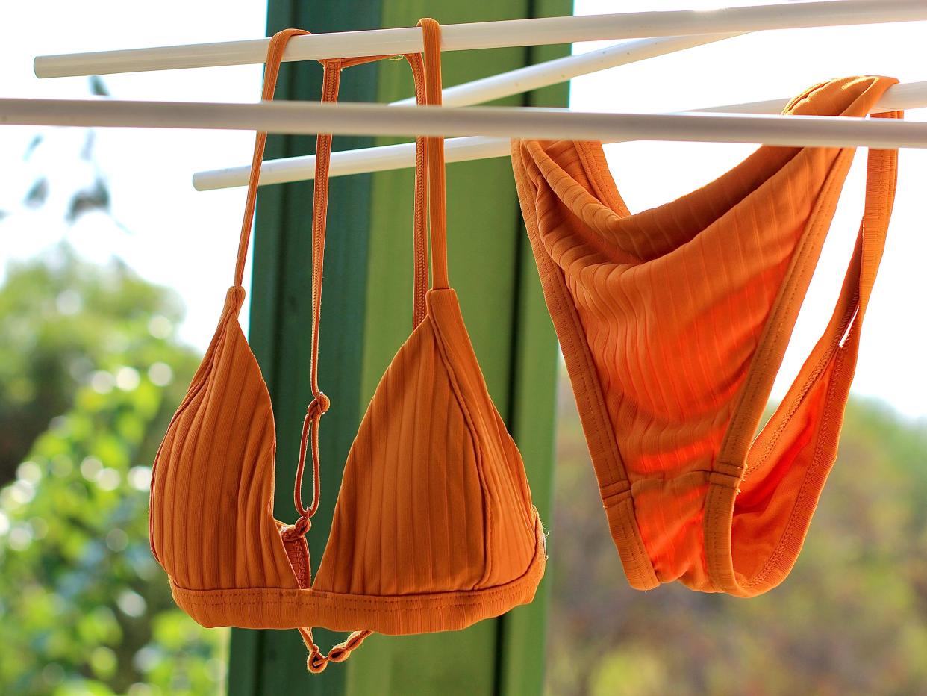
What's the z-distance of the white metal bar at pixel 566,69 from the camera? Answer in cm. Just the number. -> 101.2
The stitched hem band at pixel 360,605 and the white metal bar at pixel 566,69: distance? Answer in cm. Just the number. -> 40.0
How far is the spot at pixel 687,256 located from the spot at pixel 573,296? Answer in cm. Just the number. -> 11.4
